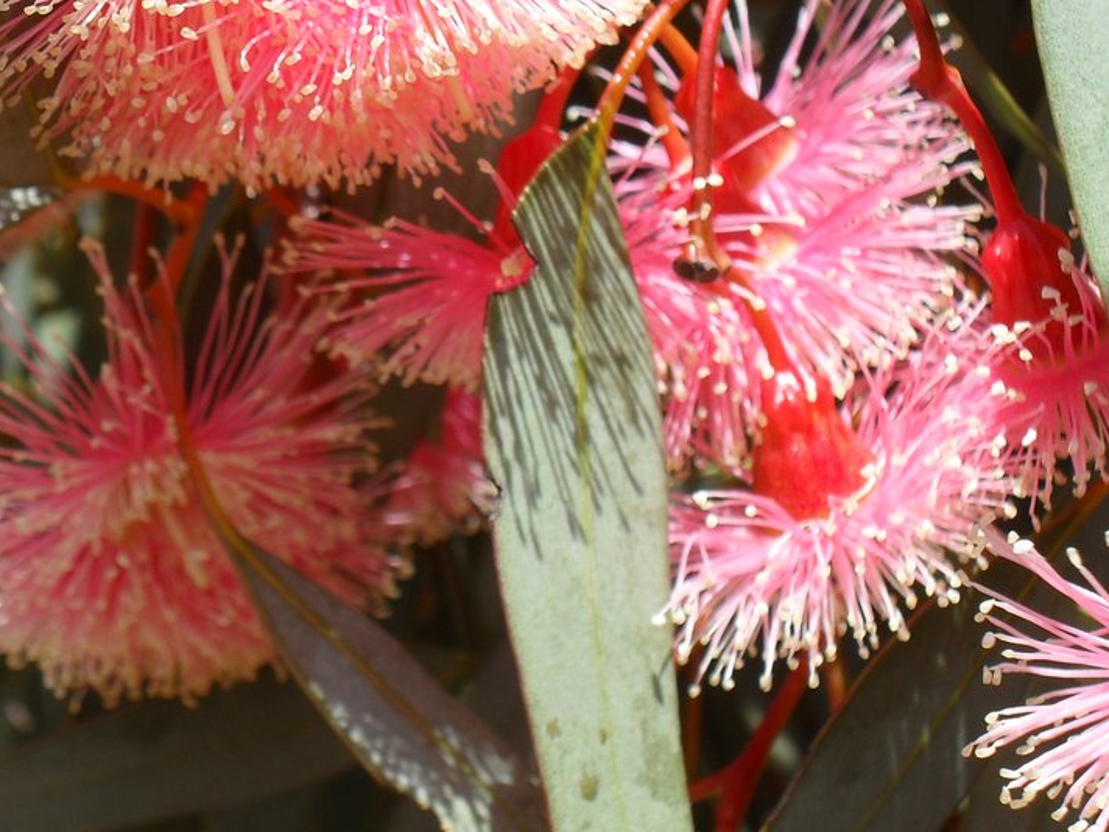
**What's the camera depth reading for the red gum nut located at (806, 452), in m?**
0.259 m.

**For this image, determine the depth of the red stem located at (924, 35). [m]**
0.247 m.

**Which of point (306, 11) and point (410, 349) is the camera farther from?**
Point (410, 349).

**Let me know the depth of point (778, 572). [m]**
0.257 m.

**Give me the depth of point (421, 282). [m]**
0.279 m.

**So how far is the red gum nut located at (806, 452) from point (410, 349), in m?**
0.040 m.

